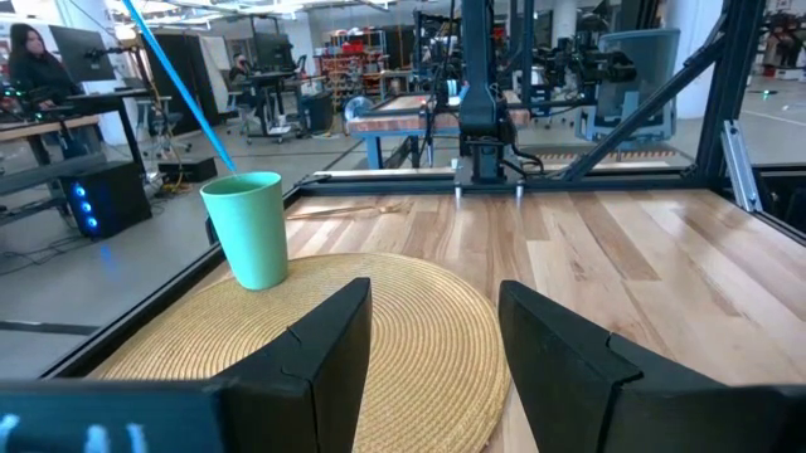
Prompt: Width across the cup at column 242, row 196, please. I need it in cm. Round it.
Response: About 7 cm.

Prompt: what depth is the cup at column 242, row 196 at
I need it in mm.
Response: About 416 mm.

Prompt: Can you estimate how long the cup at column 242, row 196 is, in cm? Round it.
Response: About 14 cm.

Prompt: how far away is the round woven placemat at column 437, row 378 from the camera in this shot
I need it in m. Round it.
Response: About 0.32 m.

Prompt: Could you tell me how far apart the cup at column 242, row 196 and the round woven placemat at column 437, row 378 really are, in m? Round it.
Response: About 0.26 m.

